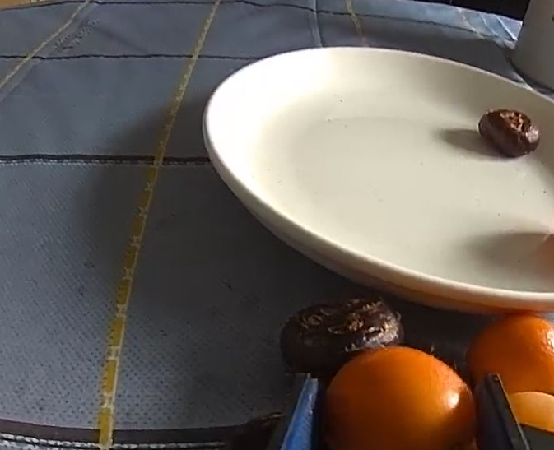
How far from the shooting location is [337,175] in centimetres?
27.0

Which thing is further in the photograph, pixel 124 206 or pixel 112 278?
pixel 124 206

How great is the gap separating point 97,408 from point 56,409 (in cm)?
1.6

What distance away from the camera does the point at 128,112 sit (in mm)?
327

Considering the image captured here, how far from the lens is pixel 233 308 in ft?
0.663

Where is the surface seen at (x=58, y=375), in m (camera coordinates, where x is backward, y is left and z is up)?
(-0.172, 0.084, -0.053)

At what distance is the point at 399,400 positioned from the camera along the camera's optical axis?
10.4 cm

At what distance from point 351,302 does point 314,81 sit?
204mm

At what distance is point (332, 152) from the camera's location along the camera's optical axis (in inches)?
11.33

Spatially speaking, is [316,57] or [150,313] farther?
[316,57]

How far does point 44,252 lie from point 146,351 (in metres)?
0.080

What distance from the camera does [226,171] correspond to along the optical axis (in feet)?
0.672

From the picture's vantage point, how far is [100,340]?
7.29 inches

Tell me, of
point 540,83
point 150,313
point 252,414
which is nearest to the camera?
point 252,414

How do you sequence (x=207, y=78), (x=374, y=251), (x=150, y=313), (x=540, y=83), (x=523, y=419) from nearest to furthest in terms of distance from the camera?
1. (x=523, y=419)
2. (x=150, y=313)
3. (x=374, y=251)
4. (x=207, y=78)
5. (x=540, y=83)

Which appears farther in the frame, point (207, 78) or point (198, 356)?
point (207, 78)

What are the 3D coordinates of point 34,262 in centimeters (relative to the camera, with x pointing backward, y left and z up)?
(-21.6, 11.4, -1.4)

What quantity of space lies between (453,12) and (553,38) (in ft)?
0.719

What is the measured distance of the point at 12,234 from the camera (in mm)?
229

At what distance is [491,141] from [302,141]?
4.91 inches

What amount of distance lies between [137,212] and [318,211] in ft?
0.293

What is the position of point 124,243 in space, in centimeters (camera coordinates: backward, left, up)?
(-22.9, 7.1, -0.7)

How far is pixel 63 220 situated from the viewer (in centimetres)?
23.9
